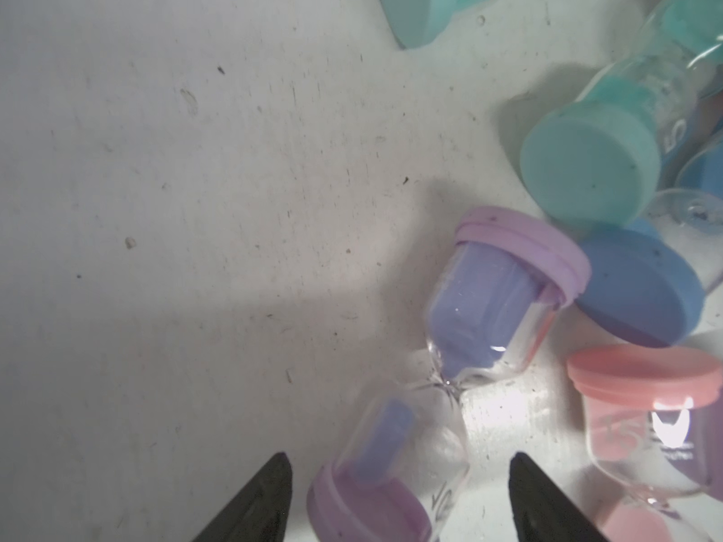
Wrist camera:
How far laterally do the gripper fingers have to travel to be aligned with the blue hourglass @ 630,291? 9.3 centimetres right.
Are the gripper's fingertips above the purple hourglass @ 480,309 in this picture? Nope.
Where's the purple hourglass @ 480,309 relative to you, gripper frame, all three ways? 3.2 centimetres right, 3.9 centimetres up, 1.8 centimetres forward.
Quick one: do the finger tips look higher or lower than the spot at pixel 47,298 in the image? Lower.
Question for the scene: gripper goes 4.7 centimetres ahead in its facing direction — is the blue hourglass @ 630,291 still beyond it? Nope.
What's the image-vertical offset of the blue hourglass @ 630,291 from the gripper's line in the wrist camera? 3.5 centimetres up.
